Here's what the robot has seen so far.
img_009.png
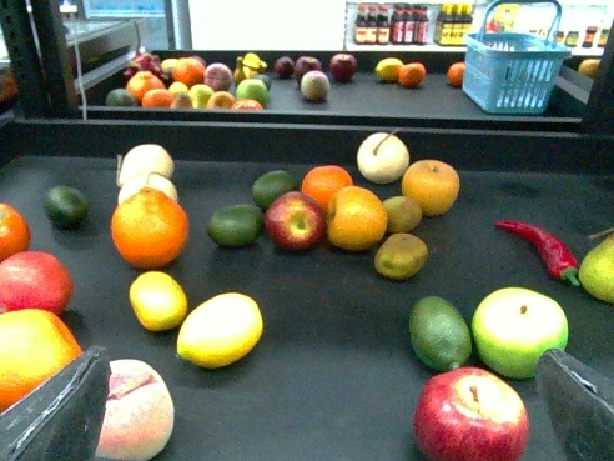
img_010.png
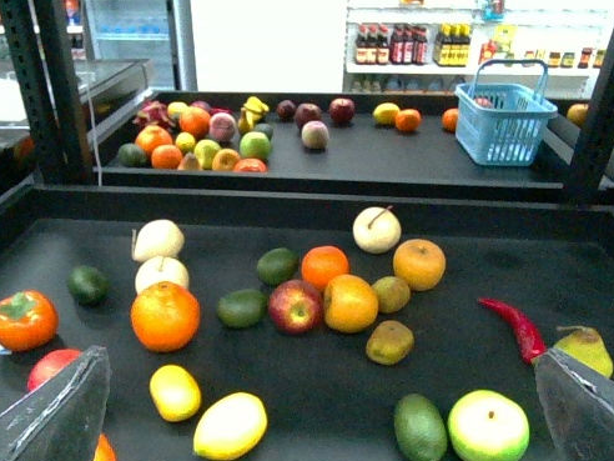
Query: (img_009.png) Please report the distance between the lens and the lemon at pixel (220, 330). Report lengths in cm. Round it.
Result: About 48 cm from the camera.
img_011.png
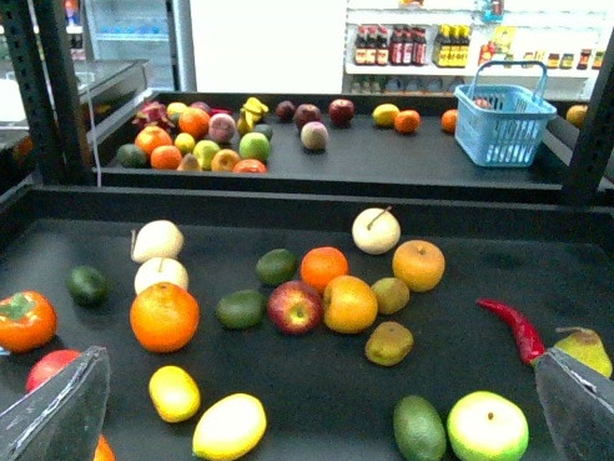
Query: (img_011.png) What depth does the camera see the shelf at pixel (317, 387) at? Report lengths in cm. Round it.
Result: The camera is 67 cm from the shelf at pixel (317, 387).
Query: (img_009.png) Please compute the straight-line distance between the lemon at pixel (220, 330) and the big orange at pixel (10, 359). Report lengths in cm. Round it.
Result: I get 18 cm.
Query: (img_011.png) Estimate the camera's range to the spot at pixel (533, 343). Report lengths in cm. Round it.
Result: Estimated at 74 cm.
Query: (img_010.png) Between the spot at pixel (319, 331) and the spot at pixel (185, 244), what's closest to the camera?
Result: The spot at pixel (319, 331), it seems.
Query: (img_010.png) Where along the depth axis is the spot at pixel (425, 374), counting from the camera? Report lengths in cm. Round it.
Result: Roughly 70 cm.
